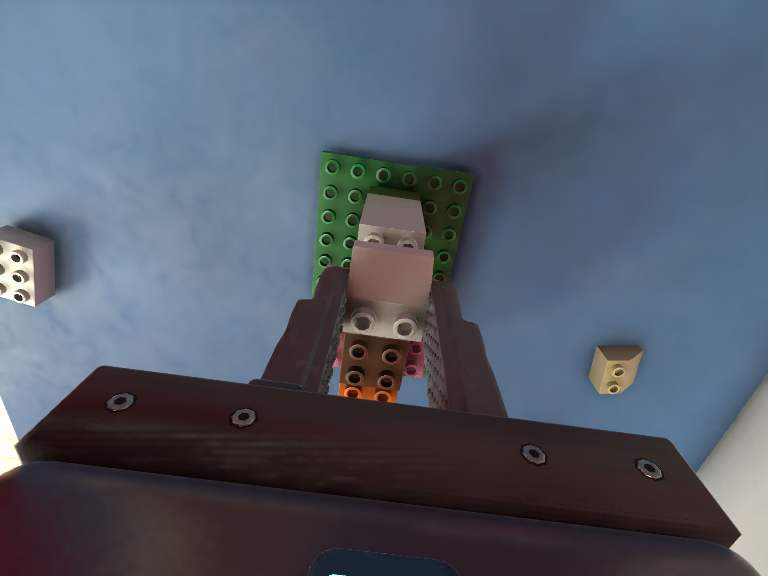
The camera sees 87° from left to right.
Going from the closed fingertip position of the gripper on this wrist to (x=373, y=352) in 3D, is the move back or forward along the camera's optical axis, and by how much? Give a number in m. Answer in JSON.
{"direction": "forward", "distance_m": 0.033}

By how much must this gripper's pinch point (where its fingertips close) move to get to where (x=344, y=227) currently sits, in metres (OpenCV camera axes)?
(-0.028, -0.044, 0.105)

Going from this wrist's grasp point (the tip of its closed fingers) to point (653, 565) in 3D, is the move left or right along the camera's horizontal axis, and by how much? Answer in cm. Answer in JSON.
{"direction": "right", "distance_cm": 3.5}

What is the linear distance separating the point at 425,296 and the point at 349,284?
2.9 cm

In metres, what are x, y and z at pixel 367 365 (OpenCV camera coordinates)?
(-0.008, 0.039, 0.200)

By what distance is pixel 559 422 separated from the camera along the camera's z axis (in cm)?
35.0

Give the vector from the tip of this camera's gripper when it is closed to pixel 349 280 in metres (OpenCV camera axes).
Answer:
(-0.014, -0.006, -0.012)

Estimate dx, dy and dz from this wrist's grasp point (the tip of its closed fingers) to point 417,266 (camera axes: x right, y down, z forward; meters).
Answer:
(0.012, -0.011, -0.010)

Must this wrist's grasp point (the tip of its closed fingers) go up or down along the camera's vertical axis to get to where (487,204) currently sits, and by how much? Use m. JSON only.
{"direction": "up", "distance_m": 0.058}

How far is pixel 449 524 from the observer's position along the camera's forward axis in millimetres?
56

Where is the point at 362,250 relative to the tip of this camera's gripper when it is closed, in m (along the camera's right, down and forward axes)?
(-0.009, -0.018, -0.010)

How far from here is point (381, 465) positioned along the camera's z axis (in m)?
0.06

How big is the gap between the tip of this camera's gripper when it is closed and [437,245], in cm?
11.8

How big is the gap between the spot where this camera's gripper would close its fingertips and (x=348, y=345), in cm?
4.4

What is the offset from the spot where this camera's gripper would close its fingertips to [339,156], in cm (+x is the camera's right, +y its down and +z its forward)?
(-2.9, -8.4, 8.4)

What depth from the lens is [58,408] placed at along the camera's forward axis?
6.5 centimetres

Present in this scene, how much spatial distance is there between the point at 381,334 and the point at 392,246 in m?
0.04

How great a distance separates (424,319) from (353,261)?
0.04 metres

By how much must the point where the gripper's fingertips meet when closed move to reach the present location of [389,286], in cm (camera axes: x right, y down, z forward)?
(0.1, -0.4, -1.2)

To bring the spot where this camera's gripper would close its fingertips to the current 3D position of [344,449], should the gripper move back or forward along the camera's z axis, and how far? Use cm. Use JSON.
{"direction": "back", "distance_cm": 9.8}
